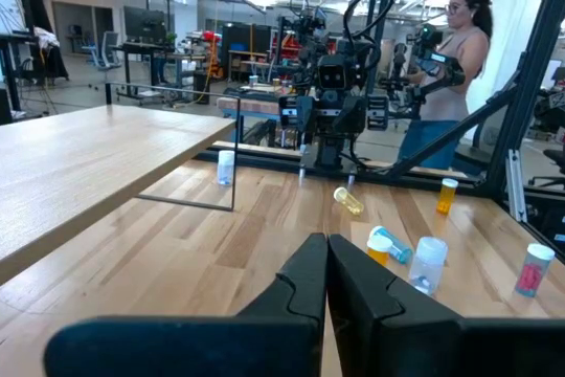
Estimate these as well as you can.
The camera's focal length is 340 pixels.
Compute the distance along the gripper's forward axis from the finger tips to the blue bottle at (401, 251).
30.6 centimeters

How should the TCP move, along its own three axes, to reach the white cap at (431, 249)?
right: 13.5 centimeters, down: 13.4 centimeters, forward: 23.7 centimeters

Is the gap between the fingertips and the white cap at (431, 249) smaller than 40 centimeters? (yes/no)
yes

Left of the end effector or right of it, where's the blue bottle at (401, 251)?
right

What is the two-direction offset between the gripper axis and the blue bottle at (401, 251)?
right: 12.5 centimeters, down: 17.7 centimeters

